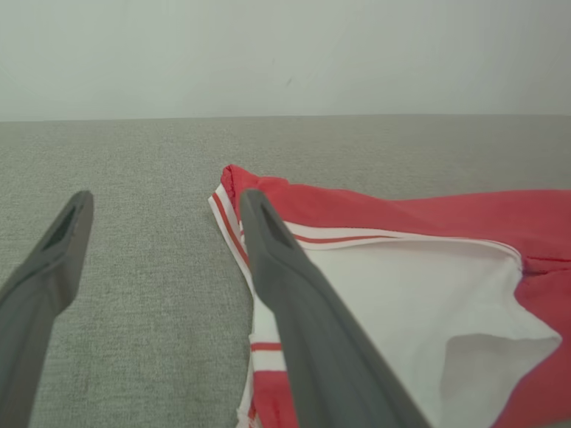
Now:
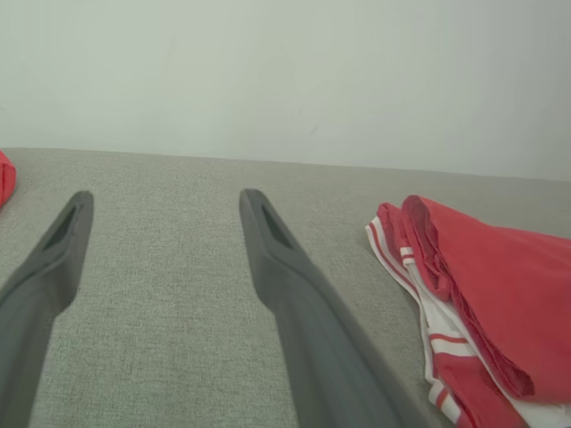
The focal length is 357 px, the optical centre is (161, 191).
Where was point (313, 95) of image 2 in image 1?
[285, 41]
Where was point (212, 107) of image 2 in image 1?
[177, 62]
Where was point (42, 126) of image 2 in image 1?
out of view
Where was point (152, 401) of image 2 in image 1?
[114, 424]
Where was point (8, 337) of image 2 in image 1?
on the gripper
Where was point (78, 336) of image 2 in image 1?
hidden
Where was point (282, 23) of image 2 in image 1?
out of view
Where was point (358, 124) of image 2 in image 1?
[334, 69]
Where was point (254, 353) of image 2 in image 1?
[236, 347]
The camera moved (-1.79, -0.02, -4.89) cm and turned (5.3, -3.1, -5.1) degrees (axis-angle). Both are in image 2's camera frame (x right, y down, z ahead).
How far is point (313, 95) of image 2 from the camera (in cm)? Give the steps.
Match in image 1: (285, 41)
Lens distortion: small
Corrected for the turn = (285, 41) rotated by (-5.3, 3.1, 5.1) degrees = (314, 88)
Parallax in y = 88 - 95 = -7 px, too small to triangulate
Depth: about 61.7 cm
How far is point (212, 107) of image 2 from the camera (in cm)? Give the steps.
Match in image 1: (177, 62)
Lens distortion: small
Corrected for the turn = (177, 62) rotated by (-5.3, 3.1, 5.1) degrees = (205, 100)
Parallax in x = 205 - 212 = -7 px, too small to triangulate
Depth: about 63.3 cm
